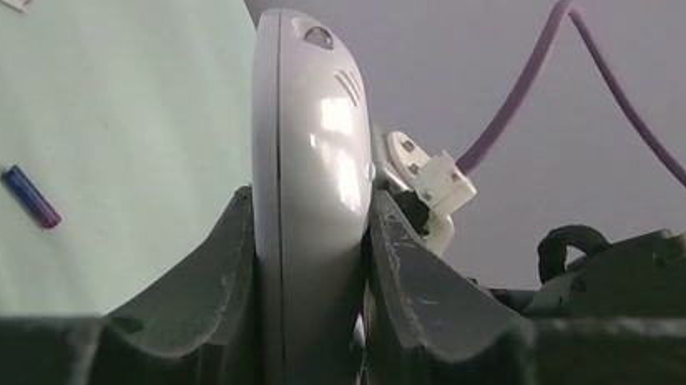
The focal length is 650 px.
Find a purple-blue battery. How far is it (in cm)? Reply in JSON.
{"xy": [15, 180], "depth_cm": 37.4}
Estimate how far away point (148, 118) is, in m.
0.542
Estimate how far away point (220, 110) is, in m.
0.670
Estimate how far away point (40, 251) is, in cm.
37.4
